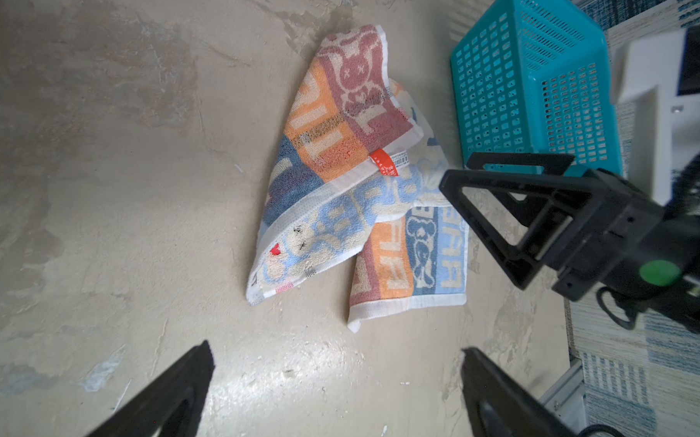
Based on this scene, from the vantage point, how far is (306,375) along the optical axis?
24.2 centimetres

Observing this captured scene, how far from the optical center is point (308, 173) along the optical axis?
23.0cm

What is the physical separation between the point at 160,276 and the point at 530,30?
1.851ft

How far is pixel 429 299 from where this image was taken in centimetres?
33.6

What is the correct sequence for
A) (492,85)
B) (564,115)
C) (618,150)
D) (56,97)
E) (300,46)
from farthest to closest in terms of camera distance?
(564,115) → (618,150) → (492,85) → (300,46) → (56,97)

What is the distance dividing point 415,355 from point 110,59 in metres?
0.389

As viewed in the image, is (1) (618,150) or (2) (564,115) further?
(2) (564,115)

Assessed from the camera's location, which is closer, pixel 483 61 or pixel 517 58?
pixel 517 58

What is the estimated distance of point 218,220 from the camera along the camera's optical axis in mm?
206

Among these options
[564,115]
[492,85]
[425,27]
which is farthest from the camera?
[564,115]

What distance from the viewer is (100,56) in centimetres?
16.8

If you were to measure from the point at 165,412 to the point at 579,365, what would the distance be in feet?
2.655

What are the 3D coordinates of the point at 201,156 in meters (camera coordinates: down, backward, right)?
(-0.046, -0.201, -0.120)

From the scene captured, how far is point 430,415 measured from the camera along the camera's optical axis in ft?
1.080

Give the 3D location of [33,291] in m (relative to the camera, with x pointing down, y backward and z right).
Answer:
(0.041, -0.145, -0.191)

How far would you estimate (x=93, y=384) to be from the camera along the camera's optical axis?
15.8 cm

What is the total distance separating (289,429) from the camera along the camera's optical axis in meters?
0.229

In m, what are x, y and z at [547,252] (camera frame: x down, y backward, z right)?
(0.018, -0.150, 0.109)

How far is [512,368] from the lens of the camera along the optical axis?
444mm

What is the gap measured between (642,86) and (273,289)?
27.2 cm

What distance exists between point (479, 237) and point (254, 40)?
0.246m

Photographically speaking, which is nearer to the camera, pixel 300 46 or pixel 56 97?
pixel 56 97

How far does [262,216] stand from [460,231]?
285 millimetres
